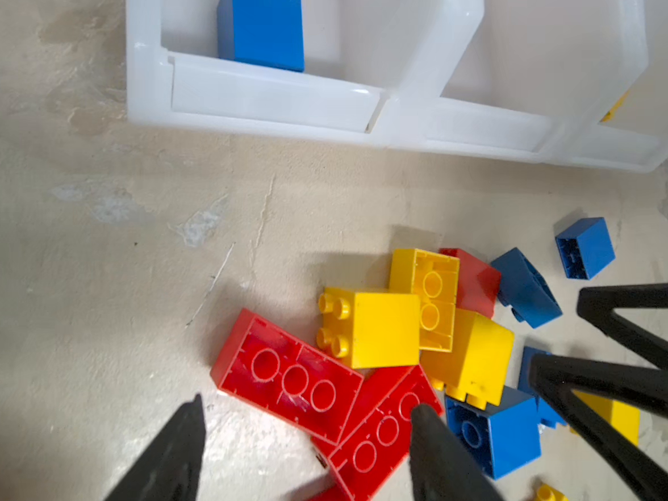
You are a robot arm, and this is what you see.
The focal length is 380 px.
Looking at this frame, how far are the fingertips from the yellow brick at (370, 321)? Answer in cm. 9.2
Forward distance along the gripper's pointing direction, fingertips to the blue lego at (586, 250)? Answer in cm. 17.1
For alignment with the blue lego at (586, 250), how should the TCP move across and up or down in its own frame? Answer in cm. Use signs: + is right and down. (20.5, 6.2)
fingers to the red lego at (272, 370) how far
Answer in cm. 7.8
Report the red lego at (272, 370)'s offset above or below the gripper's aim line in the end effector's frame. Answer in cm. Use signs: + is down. 4.8
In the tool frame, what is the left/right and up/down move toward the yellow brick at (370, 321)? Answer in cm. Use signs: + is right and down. (3.1, 3.8)
